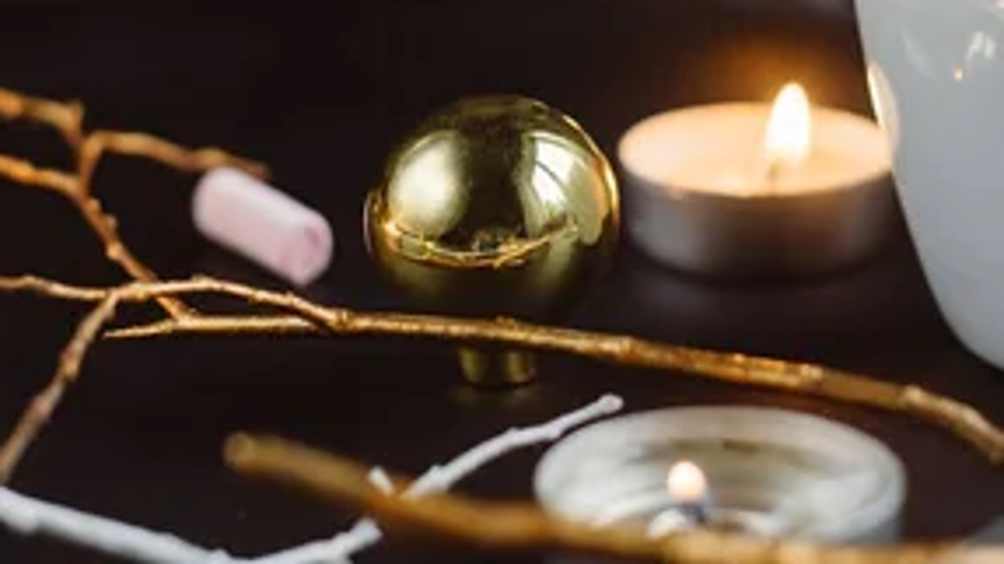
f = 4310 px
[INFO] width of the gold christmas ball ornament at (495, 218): 3 cm.
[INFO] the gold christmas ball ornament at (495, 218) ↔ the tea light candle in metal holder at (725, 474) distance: 5 cm.
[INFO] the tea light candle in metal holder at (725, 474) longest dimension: 4 cm.
